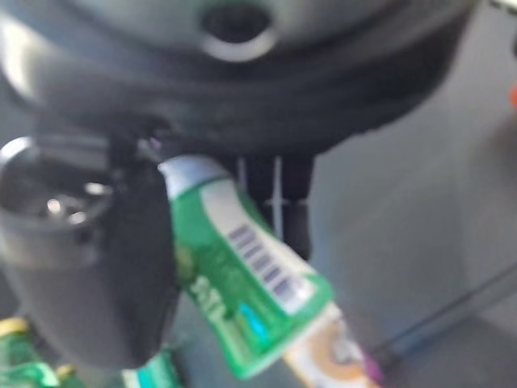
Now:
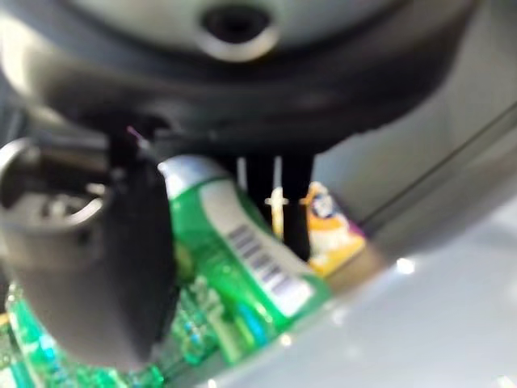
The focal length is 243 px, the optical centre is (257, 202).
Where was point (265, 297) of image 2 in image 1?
moved
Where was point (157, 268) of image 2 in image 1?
on the gripper
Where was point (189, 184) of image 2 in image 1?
moved
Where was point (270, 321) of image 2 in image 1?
moved
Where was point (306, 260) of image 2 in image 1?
on the gripper
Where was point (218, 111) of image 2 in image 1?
on the gripper
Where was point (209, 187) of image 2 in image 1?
moved
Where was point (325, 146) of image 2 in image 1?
on the gripper
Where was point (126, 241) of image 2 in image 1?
on the gripper
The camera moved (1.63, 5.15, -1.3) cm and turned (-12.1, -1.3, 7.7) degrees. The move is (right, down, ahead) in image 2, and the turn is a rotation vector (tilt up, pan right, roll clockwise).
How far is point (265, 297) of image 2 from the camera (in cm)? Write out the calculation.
Match in image 1: it moved, so can't triangulate
Depth ≈ 6.7 cm
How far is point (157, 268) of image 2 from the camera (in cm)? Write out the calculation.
Match in image 1: it moves with the camera, so can't triangulate
Depth ≈ 6.6 cm
